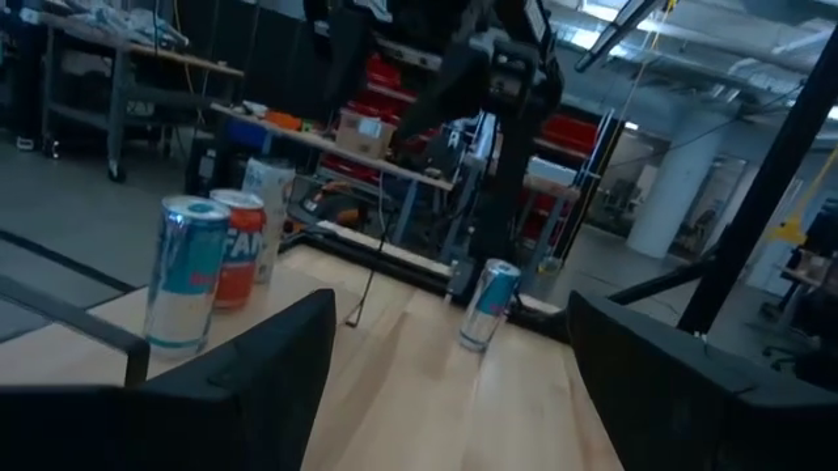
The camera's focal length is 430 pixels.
to line up with the gripper, the white can seen at [269, 174] should go in the frame to the right.
The correct sideways move for the gripper to line up with the red can seen at [242, 244] is to the left.
